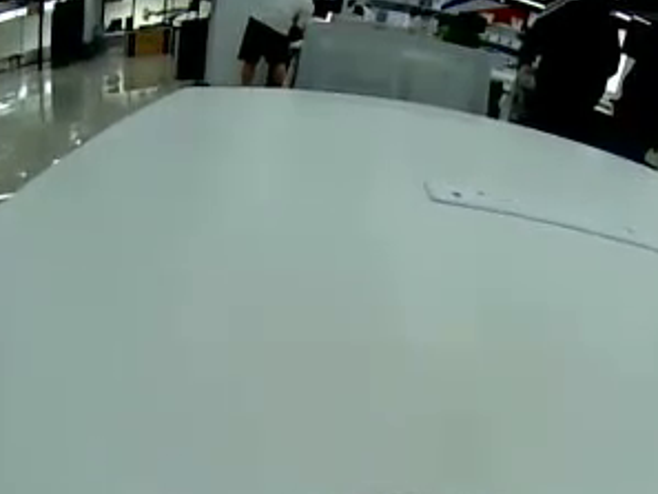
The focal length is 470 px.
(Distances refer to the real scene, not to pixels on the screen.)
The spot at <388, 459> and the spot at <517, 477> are 6.0 cm apart.
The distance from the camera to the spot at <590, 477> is 17.8 cm.
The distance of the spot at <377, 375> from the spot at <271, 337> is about 6.2 cm.
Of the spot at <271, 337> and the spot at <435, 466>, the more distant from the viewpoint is the spot at <271, 337>.
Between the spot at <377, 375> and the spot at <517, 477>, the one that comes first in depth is the spot at <517, 477>.
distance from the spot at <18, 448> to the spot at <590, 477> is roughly 27.6 cm
